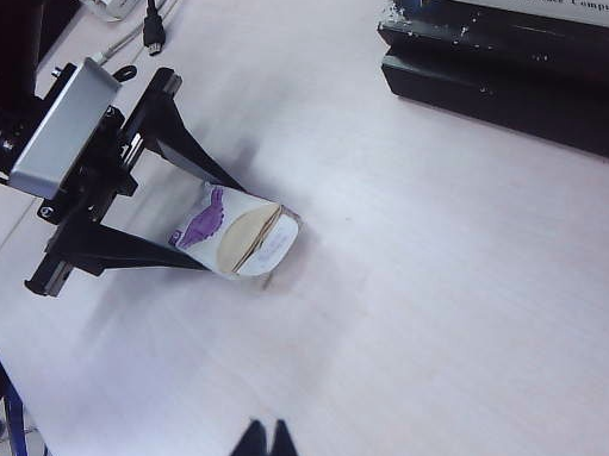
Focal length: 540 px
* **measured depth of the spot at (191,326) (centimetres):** 35.4
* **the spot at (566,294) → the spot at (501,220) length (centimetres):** 4.9
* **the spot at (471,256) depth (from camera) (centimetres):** 26.9
